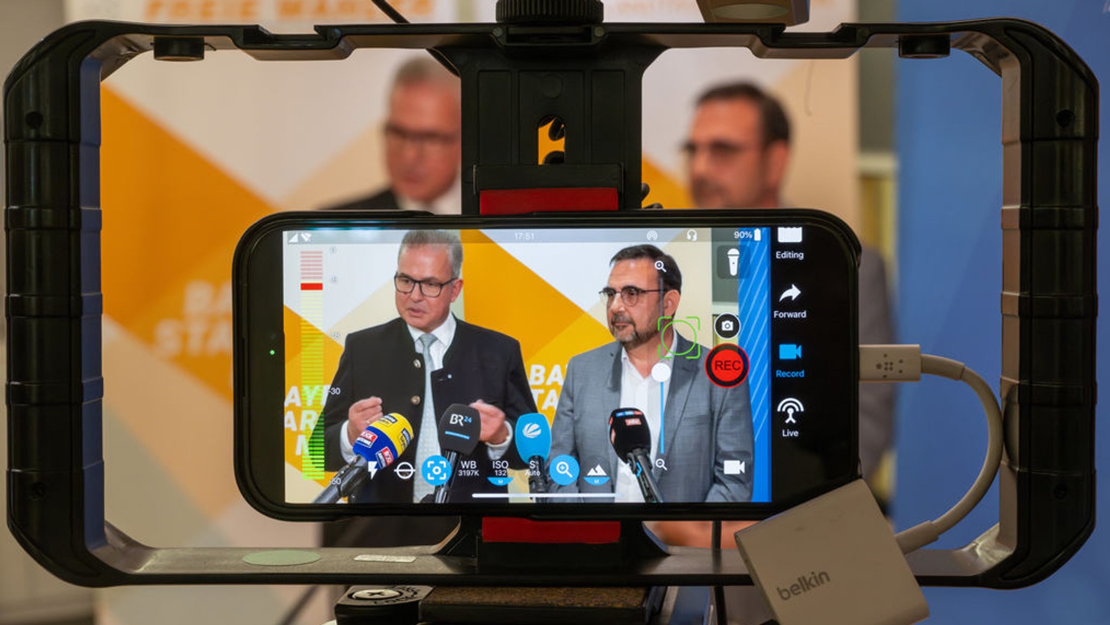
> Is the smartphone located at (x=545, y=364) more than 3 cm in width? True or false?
True
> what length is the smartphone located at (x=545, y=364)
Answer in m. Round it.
My estimate is 0.16 m.
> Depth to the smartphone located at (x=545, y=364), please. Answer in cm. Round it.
That's 43 cm.
